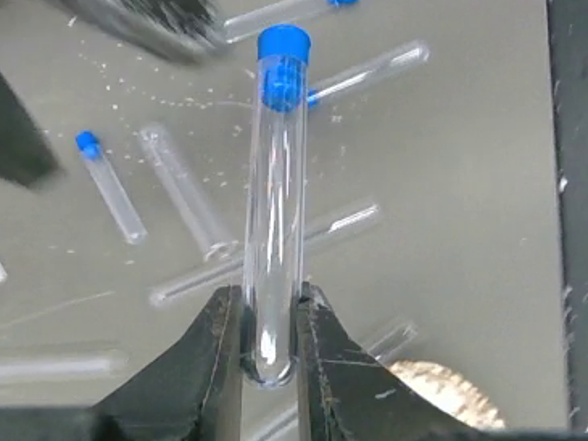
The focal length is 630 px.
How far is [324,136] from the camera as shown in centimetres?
36.7

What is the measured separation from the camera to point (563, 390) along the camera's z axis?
0.304 m

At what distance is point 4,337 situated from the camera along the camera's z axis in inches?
16.66

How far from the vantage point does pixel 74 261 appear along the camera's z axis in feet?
1.355

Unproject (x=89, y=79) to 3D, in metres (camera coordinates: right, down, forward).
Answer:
(-0.143, -0.098, 0.433)

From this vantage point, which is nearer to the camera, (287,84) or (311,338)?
(311,338)

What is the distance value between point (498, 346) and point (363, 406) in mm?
259

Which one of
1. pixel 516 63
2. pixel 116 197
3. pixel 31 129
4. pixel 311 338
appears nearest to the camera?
pixel 311 338

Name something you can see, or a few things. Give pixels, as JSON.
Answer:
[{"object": "clear blue-capped vial", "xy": [276, 197]}]

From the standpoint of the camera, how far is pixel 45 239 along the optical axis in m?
0.424

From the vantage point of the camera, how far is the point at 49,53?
450mm

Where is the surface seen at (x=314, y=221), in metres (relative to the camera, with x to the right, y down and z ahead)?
(0.012, 0.000, 0.361)

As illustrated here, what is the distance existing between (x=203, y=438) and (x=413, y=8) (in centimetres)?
33.7

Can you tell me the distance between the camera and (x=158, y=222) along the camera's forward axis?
395 millimetres

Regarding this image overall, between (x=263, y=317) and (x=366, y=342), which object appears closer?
(x=263, y=317)

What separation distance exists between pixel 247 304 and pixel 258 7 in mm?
307

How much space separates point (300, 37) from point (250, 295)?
0.209 ft

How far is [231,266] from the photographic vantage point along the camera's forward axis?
37.4 centimetres
